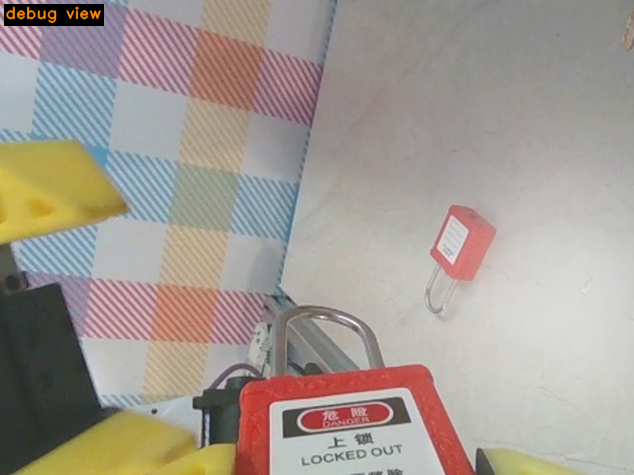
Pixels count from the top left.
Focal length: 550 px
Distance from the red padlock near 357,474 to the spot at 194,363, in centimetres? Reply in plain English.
Straight-line distance, the spot at 194,363 to the red padlock near 357,474: 79.6cm.
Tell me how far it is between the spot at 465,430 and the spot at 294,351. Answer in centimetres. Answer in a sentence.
The spot at 465,430 and the spot at 294,351 sit about 35.8cm from each other.
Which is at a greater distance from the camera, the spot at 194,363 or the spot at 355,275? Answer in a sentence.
Of the spot at 194,363 and the spot at 355,275, the one with the larger depth is the spot at 194,363.
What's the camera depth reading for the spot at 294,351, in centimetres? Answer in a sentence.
Looking through the camera, the spot at 294,351 is about 72.7cm away.
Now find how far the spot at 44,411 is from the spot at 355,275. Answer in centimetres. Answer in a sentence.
The distance from the spot at 355,275 to the spot at 44,411 is 42.0cm.
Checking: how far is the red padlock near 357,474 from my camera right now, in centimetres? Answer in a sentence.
The camera is separated from the red padlock near 357,474 by 8.2cm.
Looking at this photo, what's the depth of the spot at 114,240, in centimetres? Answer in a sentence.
Judging by eye, the spot at 114,240 is 76.1cm from the camera.
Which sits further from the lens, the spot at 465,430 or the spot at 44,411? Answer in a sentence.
Out of the spot at 44,411 and the spot at 465,430, the one further from the camera is the spot at 465,430.
